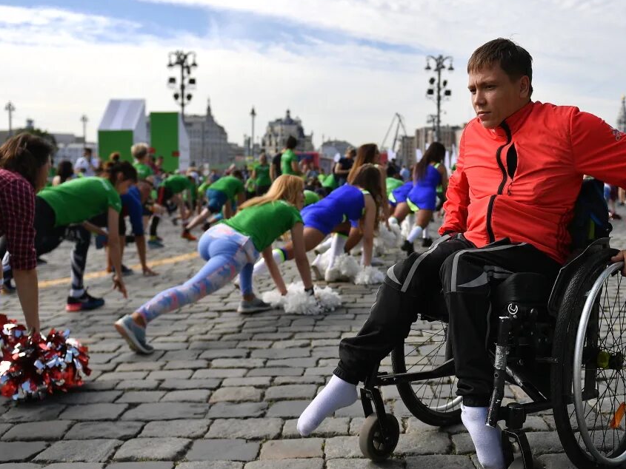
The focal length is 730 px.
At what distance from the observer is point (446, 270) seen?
9.06 feet

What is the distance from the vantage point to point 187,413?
13.2 feet

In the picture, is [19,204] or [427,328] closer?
[19,204]

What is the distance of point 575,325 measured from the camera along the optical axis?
258 centimetres

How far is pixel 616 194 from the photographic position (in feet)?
68.7

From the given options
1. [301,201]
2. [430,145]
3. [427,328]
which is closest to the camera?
[427,328]

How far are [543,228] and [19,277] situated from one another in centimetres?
312

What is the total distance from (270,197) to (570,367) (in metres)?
4.48

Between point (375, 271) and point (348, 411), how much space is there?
467 cm

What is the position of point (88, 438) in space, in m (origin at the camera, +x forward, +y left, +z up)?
(3.70, 1.09, -0.99)

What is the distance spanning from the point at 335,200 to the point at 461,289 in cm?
542

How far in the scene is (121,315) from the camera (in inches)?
282

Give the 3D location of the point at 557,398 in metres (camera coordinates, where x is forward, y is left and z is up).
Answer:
(2.56, -0.86, -0.58)

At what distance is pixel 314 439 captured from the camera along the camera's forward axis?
351 centimetres

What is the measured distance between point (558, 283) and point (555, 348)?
259 millimetres

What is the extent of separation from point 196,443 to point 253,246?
292cm

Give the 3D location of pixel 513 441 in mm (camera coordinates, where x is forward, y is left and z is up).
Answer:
(3337, -921, -950)

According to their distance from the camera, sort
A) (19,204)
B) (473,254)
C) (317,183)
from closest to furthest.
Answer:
(473,254)
(19,204)
(317,183)

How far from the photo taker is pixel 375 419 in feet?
10.3

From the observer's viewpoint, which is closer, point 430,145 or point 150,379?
point 150,379

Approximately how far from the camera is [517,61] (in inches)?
117

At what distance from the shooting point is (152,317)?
557 cm

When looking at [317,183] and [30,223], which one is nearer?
[30,223]
